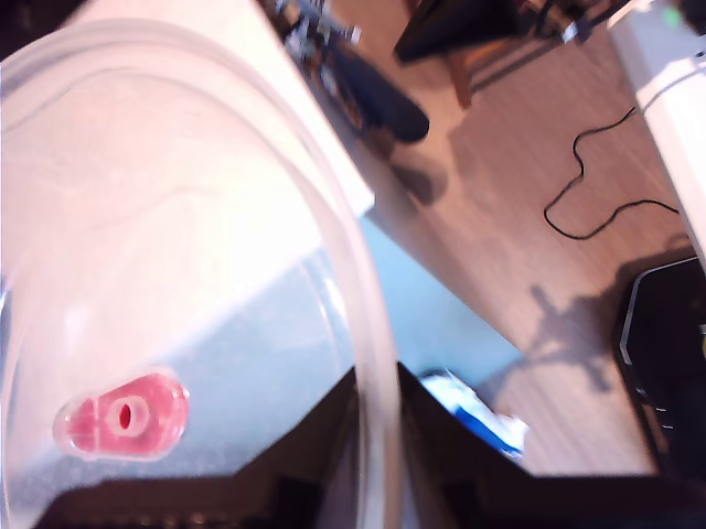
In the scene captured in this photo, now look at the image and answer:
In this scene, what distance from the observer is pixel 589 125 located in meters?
1.220

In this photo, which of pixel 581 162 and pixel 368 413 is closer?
pixel 368 413

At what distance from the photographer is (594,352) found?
110.9 cm

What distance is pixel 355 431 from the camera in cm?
10.5

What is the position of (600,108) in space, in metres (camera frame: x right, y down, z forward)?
(0.571, -0.405, 1.221)

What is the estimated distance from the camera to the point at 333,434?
0.305 feet

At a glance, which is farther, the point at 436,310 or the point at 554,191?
the point at 554,191

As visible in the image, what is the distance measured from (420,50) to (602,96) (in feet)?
3.493

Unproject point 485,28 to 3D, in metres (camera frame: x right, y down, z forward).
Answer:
(0.081, -0.167, 0.340)

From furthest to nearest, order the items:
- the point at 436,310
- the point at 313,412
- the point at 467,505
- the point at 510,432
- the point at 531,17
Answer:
1. the point at 510,432
2. the point at 436,310
3. the point at 531,17
4. the point at 313,412
5. the point at 467,505

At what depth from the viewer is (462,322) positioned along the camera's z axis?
71.8 centimetres

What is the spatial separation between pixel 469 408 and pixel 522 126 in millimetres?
754

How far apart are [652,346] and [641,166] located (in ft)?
1.369

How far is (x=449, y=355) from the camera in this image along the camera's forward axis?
823mm

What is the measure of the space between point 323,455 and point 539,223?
121.5 centimetres

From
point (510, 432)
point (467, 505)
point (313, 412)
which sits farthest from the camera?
point (510, 432)

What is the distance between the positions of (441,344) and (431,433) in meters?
0.679

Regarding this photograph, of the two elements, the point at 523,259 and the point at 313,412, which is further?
the point at 523,259

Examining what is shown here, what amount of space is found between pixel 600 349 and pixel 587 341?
32mm

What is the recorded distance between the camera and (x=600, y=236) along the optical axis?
45.49 inches

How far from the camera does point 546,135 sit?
4.109ft

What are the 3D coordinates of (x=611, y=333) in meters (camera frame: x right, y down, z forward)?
(0.541, 0.130, 1.104)

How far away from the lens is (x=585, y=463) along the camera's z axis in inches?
41.69
